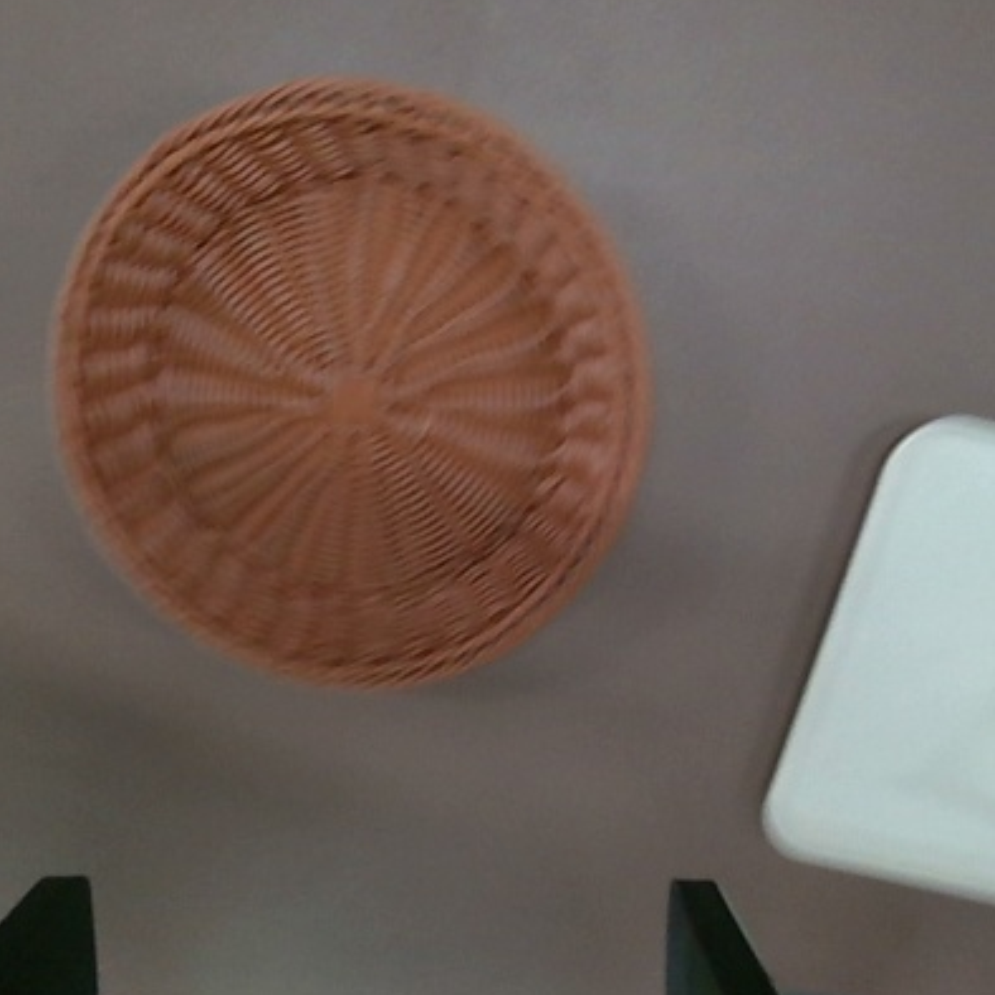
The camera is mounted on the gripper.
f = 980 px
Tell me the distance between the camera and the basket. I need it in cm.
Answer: I'd estimate 51.7 cm.
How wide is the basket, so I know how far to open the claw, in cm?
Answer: 28.8 cm, roughly.
